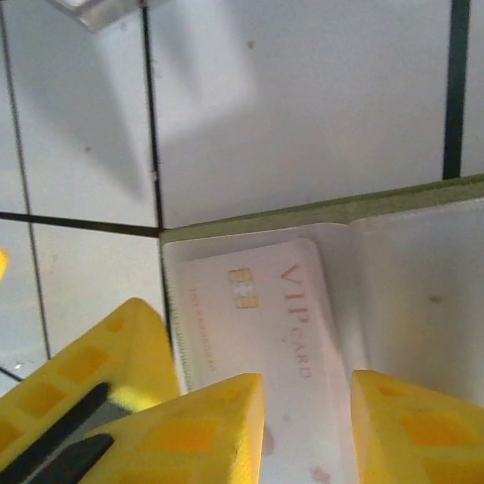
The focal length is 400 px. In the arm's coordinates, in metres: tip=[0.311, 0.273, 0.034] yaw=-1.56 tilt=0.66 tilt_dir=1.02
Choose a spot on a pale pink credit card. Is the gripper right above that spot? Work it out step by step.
Pale pink credit card: at (278, 304)
Spot straight below the gripper: (345, 362)
Gap right in the picture ≈ -0.021 m
Gap up in the picture ≈ 0.014 m
Picture right, in the arm's axes = (cos(yaw), sin(yaw)) = (cos(-1.56), sin(-1.56)) = (0.011, -1.000)
Picture up, in the arm's axes = (-sin(yaw), cos(yaw)) = (1.000, 0.011)
Move = gap right × picture right + gap up × picture up = -0.021 × (0.011, -1.000) + 0.014 × (1.000, 0.011) = (0.014, 0.021) m
Target = tip + move = (0.311, 0.273) + (0.014, 0.021) = (0.325, 0.294) m
Distance to move = √(0.014² + 0.021²) = 0.025 m
Lined up (within 0.02 m)? 0.025 ≥ 0.02, so no
